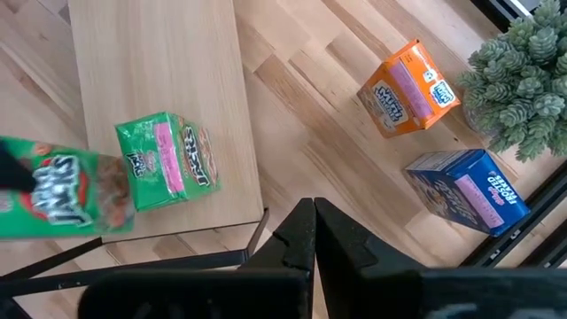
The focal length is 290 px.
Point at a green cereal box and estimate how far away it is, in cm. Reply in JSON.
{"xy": [164, 142], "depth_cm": 22.0}
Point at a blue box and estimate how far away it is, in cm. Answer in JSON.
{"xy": [459, 182], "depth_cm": 26.2}
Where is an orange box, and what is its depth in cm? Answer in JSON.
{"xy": [406, 96], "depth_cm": 26.7}
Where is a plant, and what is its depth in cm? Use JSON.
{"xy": [515, 85], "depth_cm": 28.0}
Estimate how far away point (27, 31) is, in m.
0.392
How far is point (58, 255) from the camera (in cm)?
28.0
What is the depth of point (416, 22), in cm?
38.4
